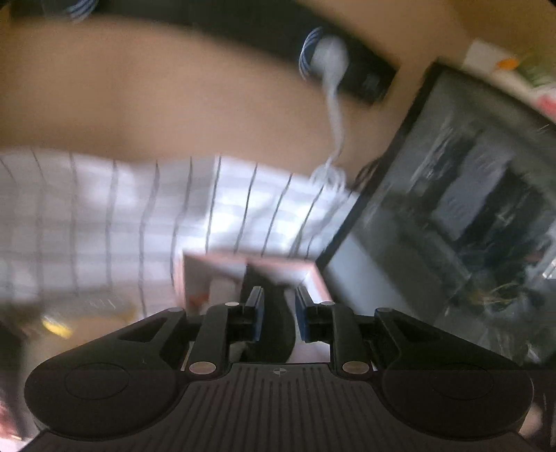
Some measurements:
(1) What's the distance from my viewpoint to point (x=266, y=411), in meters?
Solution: It's 0.044 m away.
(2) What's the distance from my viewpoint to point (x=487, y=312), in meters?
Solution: It's 0.212 m away.
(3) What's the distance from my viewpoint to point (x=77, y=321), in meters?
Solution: It's 0.212 m away.
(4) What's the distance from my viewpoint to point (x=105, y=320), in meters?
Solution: It's 0.239 m away.
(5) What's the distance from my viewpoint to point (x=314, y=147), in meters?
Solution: It's 0.365 m away.
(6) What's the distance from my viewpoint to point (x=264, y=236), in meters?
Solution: It's 0.395 m away.
